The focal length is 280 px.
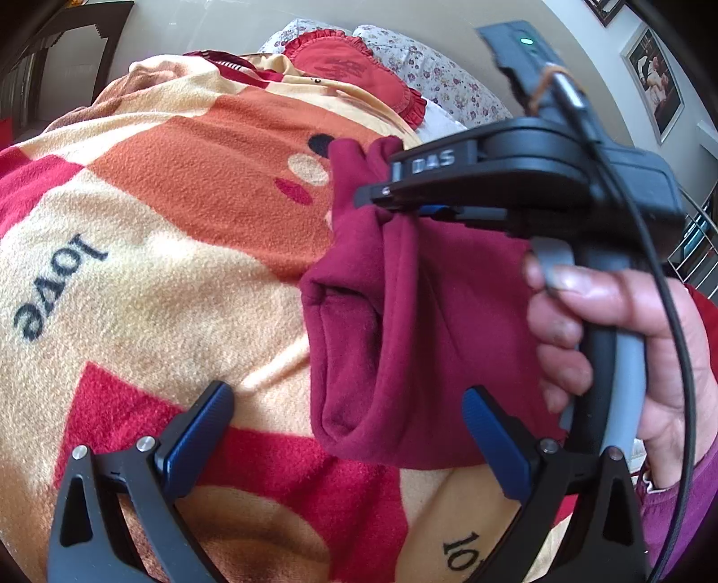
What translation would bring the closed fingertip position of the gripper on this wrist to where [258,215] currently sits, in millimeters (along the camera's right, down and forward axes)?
(-53, -89, 22)

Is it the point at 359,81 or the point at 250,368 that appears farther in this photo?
the point at 359,81

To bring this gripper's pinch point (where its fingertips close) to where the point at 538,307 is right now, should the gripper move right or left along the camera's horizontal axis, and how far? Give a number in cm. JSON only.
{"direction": "right", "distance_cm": 8.1}

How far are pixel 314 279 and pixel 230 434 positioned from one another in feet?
0.247

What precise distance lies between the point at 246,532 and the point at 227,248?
12.5 cm

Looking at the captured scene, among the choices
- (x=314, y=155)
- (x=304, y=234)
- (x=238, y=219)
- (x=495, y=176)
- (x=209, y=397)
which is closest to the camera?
(x=495, y=176)

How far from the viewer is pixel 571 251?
8.0 centimetres

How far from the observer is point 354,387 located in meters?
0.107

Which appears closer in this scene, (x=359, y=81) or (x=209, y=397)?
(x=209, y=397)

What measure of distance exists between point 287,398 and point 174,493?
0.210ft

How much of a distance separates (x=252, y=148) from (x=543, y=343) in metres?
0.228

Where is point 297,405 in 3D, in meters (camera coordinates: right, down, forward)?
(-0.021, 0.042, 0.111)

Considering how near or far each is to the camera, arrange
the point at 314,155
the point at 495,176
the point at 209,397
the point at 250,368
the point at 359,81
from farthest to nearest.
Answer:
the point at 359,81 > the point at 314,155 > the point at 250,368 > the point at 209,397 > the point at 495,176

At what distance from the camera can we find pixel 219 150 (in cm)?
15.4

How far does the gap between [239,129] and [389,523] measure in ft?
0.911

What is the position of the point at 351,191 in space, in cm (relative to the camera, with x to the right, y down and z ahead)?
(0.3, -7.4, 16.6)

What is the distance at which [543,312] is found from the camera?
93mm

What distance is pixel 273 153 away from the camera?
190mm

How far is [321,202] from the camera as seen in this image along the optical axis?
0.650 feet

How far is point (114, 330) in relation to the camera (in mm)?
78

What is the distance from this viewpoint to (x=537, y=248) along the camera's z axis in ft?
0.303

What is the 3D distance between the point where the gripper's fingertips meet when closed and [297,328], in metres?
0.034

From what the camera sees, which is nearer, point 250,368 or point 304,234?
point 250,368

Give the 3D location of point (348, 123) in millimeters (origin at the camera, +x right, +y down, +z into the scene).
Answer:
(1, -202, 255)

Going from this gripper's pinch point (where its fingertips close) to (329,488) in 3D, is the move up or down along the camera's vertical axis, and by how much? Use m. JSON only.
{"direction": "down", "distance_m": 0.040}

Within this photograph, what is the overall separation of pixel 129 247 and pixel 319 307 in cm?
9.6

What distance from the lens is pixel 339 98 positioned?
29.7 cm
